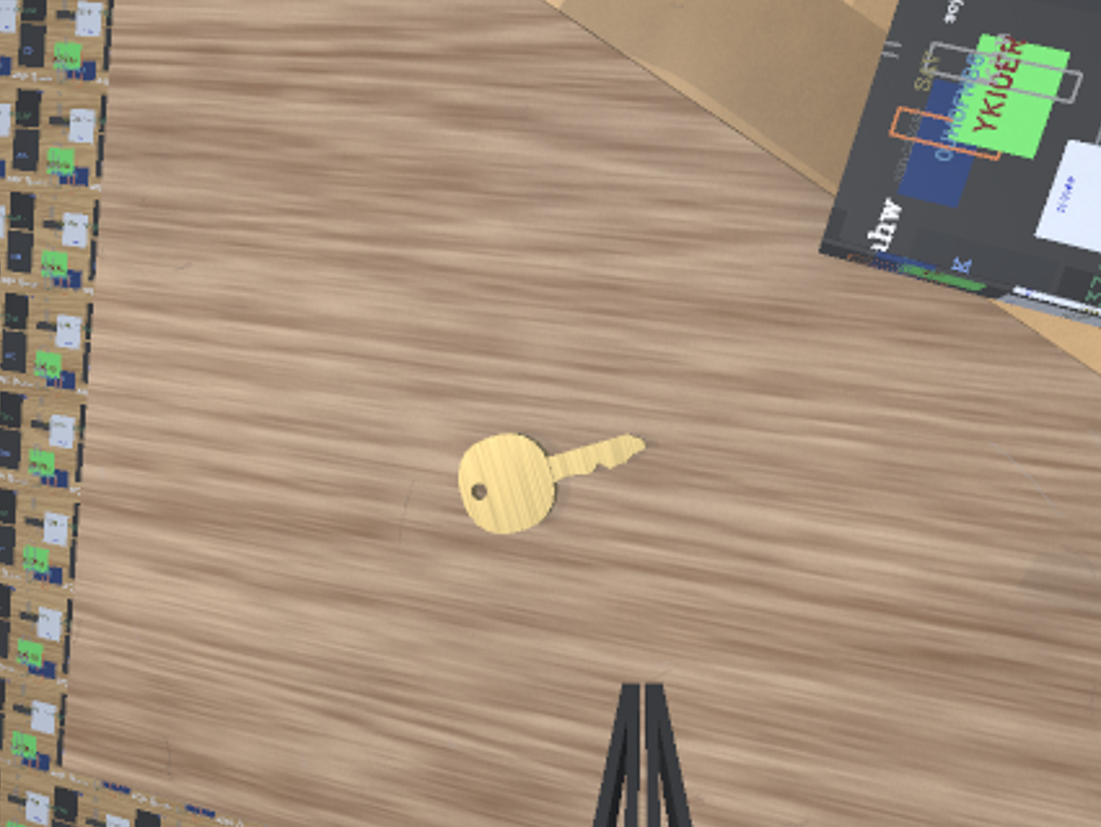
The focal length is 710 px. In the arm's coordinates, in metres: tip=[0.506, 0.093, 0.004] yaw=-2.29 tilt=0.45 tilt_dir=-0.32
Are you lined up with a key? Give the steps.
Key: pixel (527, 478)
Where the gripper would land: (694, 583)
Gap right in the picture ≈ -0.038 m
Gap up in the picture ≈ 0.024 m
Picture right, in the arm's axes = (cos(yaw), sin(yaw)) = (cos(-2.29), sin(-2.29)) = (-0.659, -0.752)
Picture up, in the arm's axes = (-sin(yaw), cos(yaw)) = (0.752, -0.659)
Move = gap right × picture right + gap up × picture up = -0.038 × (-0.659, -0.752) + 0.024 × (0.752, -0.659) = (0.043, 0.013) m
Goal = tip + move = (0.506, 0.093) + (0.043, 0.013) = (0.549, 0.106) m
Distance to move = √(0.043² + 0.013²) = 0.045 m
Lined up (within 0.02 m)? 0.045 ≥ 0.02, so no
